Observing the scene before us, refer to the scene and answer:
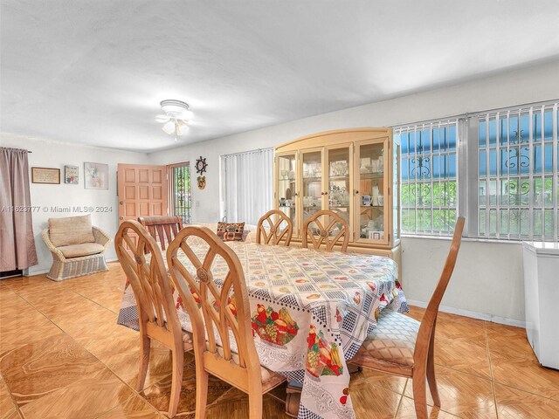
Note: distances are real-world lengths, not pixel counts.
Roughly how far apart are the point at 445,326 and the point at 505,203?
1300mm

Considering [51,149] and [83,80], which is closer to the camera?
[83,80]

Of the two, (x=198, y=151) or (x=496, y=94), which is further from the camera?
(x=198, y=151)

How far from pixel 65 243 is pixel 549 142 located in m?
6.45

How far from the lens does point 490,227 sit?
2.71m

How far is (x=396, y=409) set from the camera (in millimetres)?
1528

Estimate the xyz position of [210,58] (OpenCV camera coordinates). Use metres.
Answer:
(-0.54, -1.20, 2.19)

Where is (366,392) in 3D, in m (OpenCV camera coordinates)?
(0.53, 1.11, 1.67)

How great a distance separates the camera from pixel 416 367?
1.22 metres

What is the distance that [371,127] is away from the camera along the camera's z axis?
128 inches

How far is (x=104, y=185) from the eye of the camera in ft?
18.2

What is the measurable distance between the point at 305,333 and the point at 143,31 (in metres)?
2.08

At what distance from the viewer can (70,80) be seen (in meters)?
2.53

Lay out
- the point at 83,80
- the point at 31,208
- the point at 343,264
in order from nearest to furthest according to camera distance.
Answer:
1. the point at 343,264
2. the point at 83,80
3. the point at 31,208

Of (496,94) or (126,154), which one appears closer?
(496,94)

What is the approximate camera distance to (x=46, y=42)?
193 cm

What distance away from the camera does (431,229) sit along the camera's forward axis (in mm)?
3035

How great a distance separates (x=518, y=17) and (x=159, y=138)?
15.6 feet

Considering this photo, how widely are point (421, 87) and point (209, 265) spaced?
9.45 ft

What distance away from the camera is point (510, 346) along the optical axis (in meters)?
2.19

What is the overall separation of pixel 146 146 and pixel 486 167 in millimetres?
5463

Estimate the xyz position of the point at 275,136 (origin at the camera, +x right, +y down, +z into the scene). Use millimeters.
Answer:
(-59, -1101, 4176)

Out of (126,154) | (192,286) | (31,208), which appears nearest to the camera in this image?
(192,286)
